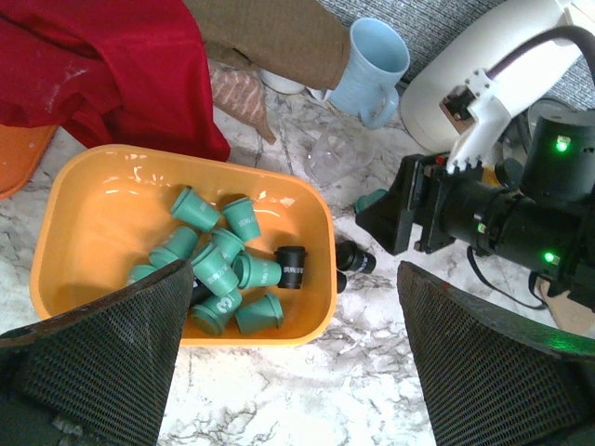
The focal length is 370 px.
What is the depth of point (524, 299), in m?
0.540
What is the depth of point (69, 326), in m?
0.078
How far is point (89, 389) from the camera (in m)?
0.076
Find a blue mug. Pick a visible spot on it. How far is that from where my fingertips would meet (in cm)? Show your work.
Where the fingertips would meet: pixel (282, 268), depth: about 15.0 cm
Blue mug: pixel (364, 92), depth: about 46.8 cm
Forward = object depth - fingertip depth = 46.8 - 15.0 = 31.8 cm
Right of the fingertips: about 9.3 cm
Down from the fingertips: about -18.8 cm
Total distance = sqrt(forward^2 + right^2 + down^2) = sqrt(31.8^2 + 9.3^2 + (-18.8)^2) = 38.1 cm
